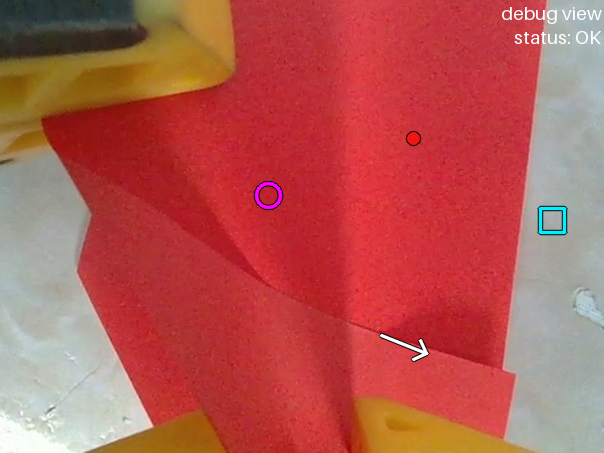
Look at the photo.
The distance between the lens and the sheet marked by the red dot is 4.8 inches.
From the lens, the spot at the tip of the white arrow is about 4.6 inches away.
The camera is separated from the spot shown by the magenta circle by 4.7 inches.
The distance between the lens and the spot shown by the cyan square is 4.9 inches.
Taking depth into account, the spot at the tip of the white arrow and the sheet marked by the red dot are 1.9 inches apart.
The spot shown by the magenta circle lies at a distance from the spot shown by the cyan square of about 2.6 inches.
